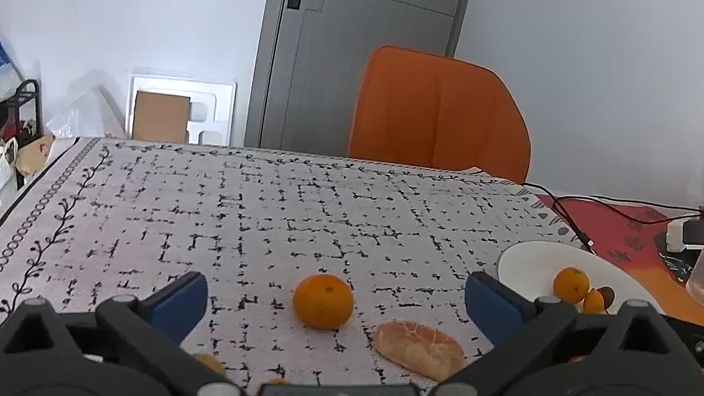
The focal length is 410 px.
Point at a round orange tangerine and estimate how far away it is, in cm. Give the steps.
Location: (323, 302)
Endpoints: (291, 302), (353, 302)
Apparent span = 353 - 291 = 62 px
Real span ~ 4.4 cm
Depth = focal length * real span / apparent span = 410 * 4.4 / 62 = 29.1 cm
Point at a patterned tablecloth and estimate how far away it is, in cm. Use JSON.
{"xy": [234, 219], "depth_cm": 38.2}
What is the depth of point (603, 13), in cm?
94.4
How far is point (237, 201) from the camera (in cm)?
41.5
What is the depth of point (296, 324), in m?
0.278
